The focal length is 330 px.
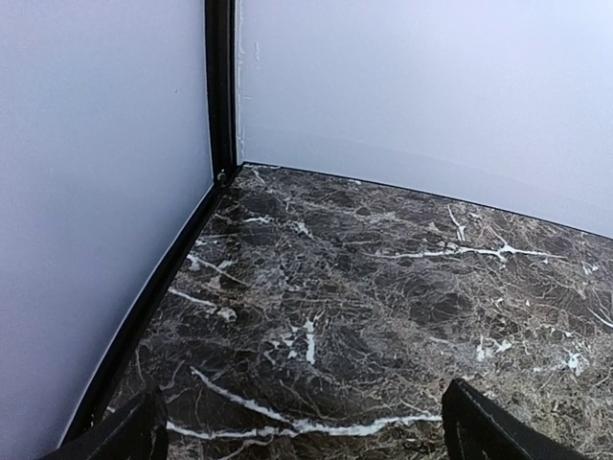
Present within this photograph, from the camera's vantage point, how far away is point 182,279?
0.931 feet

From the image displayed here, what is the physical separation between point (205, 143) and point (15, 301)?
0.32 m

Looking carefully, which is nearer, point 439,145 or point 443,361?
point 443,361

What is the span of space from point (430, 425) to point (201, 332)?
208 mm

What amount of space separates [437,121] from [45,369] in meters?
0.48

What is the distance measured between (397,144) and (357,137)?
55 millimetres

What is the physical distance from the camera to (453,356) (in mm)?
239

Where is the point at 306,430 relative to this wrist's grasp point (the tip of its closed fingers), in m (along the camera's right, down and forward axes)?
(0.003, 0.079, 0.100)

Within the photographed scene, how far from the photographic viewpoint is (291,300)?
0.906 ft

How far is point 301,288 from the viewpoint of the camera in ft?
0.94

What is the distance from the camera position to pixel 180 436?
71 mm

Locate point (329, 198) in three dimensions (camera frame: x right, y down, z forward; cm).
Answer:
(3.8, -3.9, 39.4)

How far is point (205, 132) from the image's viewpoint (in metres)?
0.42

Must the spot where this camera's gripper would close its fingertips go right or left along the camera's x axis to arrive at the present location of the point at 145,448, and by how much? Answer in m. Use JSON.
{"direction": "left", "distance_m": 0.039}

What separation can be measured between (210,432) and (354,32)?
0.42 meters

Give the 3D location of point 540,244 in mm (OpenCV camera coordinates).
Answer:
(324, 18, 357)

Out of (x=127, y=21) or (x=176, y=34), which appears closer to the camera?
(x=127, y=21)

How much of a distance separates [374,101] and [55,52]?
1.155ft

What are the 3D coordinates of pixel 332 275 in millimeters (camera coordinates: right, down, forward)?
(32, 41, 302)

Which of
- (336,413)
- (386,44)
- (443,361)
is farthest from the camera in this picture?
(386,44)

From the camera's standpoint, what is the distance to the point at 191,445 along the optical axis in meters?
0.08

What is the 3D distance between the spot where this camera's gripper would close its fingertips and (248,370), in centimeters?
14.5

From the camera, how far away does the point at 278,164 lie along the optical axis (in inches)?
18.74

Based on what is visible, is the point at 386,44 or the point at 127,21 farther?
the point at 386,44

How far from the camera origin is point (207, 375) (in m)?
0.22

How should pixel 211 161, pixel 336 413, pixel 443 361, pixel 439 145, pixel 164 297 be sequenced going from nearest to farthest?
pixel 336 413, pixel 443 361, pixel 164 297, pixel 439 145, pixel 211 161

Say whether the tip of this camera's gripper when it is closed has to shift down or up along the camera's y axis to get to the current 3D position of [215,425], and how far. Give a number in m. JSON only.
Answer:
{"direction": "down", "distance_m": 0.076}
